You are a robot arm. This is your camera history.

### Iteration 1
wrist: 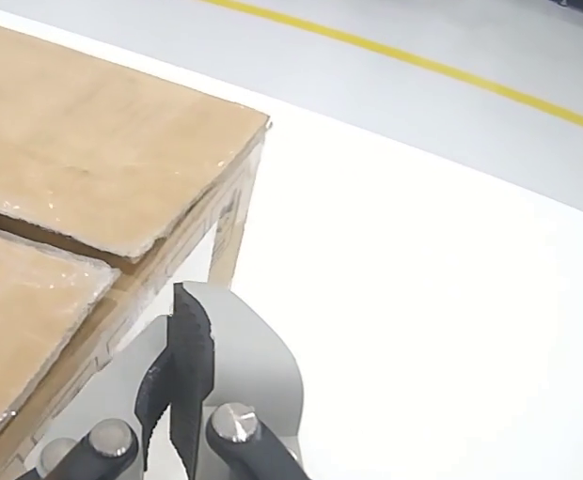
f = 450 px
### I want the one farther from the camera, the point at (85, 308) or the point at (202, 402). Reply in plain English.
I think the point at (85, 308).


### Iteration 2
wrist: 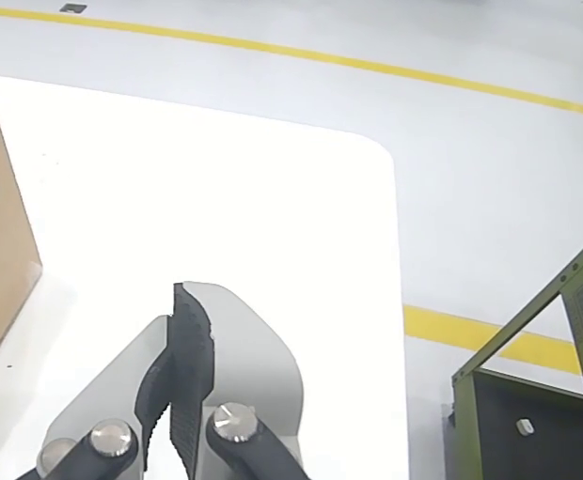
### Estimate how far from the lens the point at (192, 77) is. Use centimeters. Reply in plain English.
The point at (192, 77) sits about 193.6 cm away.


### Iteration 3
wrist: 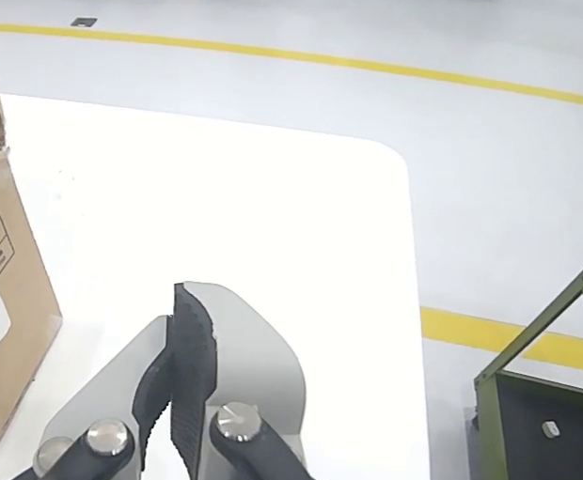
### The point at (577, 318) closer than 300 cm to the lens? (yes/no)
Yes.

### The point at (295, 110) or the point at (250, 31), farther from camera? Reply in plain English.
the point at (250, 31)


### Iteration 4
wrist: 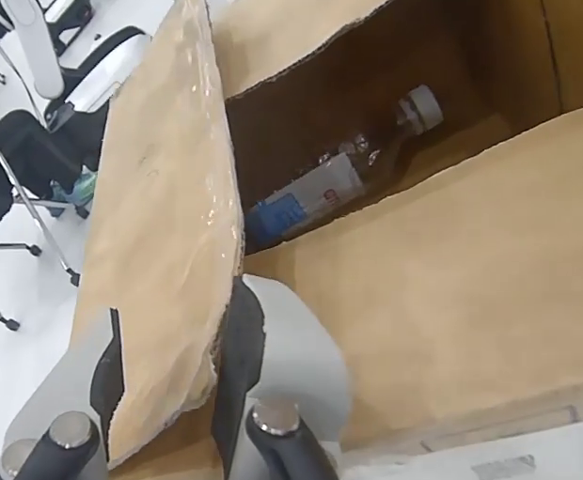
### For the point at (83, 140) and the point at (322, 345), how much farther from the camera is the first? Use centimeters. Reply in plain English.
Just about 198.9 cm.

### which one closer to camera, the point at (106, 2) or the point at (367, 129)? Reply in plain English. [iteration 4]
The point at (367, 129) is in front.

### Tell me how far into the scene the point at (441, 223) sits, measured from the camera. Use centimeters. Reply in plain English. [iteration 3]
It's about 155.7 cm away.


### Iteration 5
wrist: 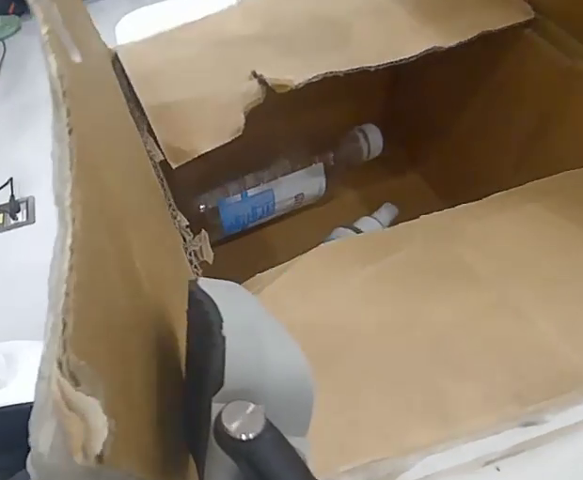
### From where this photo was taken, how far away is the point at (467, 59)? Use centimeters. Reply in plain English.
The depth is 35.6 cm.

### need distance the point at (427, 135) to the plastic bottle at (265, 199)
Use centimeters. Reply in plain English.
Just about 14.0 cm.

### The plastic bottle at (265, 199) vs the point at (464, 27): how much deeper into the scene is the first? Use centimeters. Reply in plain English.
Depth difference is 8.8 cm.

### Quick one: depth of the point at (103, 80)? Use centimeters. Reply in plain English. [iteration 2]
It's 180.0 cm away.

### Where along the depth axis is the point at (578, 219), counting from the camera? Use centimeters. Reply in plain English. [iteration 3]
Maybe 170.1 cm.

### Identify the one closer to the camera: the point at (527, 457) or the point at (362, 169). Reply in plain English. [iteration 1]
the point at (527, 457)

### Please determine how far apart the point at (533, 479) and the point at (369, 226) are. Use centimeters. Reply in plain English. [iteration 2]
Straight line: 71.0 cm.

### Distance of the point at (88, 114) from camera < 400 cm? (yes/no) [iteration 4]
Yes.

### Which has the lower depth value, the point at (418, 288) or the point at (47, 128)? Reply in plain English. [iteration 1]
The point at (47, 128).

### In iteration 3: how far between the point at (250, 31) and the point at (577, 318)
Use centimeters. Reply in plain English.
Somewhere around 187.8 cm.

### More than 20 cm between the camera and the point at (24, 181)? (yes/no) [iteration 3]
Yes.

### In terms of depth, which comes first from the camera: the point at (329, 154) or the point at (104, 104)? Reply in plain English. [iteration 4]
The point at (329, 154).

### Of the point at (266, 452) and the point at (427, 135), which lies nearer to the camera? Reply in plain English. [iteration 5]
the point at (266, 452)

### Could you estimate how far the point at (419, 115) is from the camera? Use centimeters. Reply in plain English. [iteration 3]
Depth: 201.5 cm.

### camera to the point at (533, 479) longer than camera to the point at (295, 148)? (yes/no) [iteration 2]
Yes.

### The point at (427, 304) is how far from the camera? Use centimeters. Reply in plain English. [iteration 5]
Somewhere near 19.6 cm.

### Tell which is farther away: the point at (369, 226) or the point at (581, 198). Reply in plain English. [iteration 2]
The farther one is the point at (581, 198).

